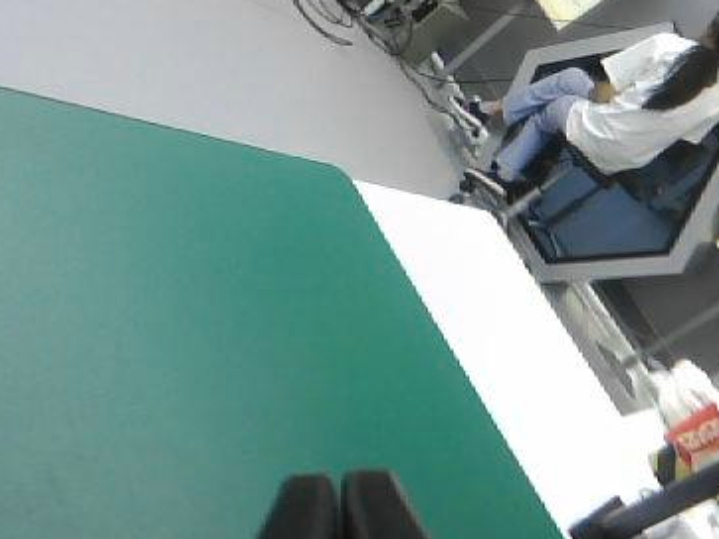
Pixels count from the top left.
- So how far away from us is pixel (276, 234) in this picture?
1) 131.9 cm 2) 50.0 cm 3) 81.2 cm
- 3)
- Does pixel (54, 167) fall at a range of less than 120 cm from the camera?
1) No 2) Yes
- 2)
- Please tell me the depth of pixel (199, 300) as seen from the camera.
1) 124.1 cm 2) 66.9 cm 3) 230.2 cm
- 2)
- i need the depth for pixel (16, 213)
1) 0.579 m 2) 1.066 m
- 1)
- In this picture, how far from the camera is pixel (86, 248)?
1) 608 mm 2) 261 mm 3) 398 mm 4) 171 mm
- 1)
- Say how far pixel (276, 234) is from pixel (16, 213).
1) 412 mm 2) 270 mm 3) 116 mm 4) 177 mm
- 2)
